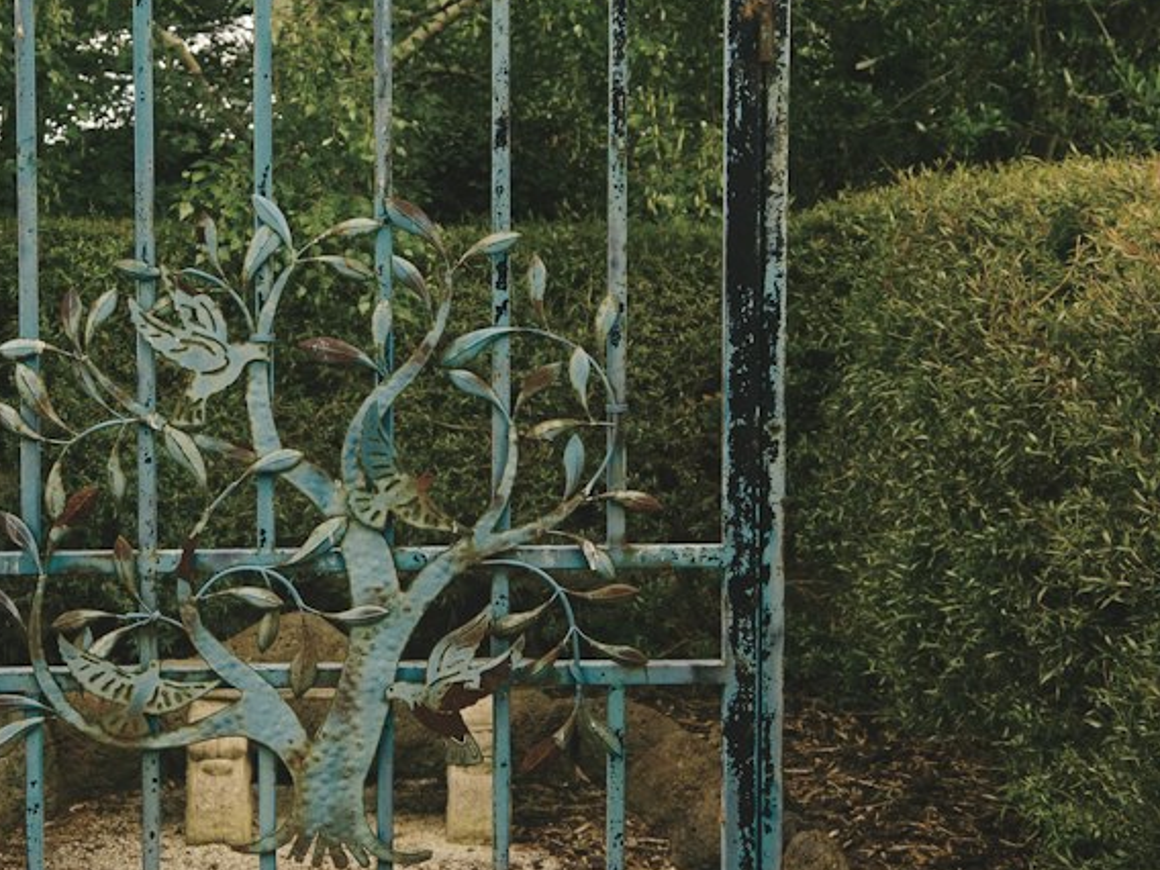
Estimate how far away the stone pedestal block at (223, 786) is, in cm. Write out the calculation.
Opposite edges: (221, 738), (221, 844)
Real size ≈ 37.3 cm
Size in the image = 844 − 738 = 106 px
Focal length ≈ 1980 px
Depth = focal length × real size ÷ size in the image = 1980 × 37.3 ÷ 106 = 696.7 cm
